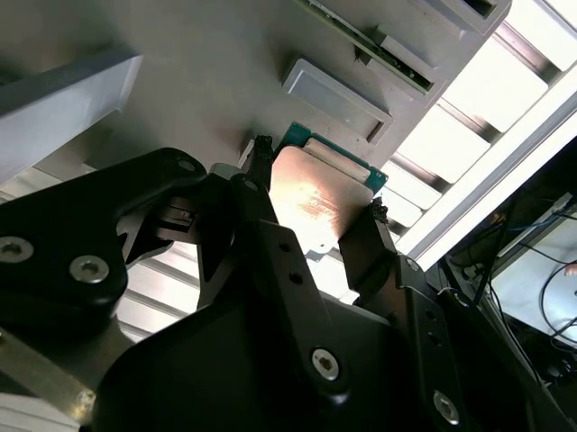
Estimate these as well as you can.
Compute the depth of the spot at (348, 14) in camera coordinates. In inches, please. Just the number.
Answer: 6.5
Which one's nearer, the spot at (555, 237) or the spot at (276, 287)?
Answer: spot at (276, 287)
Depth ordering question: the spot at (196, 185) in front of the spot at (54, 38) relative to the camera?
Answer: Yep
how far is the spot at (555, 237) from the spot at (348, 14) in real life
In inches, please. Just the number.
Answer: 48.9
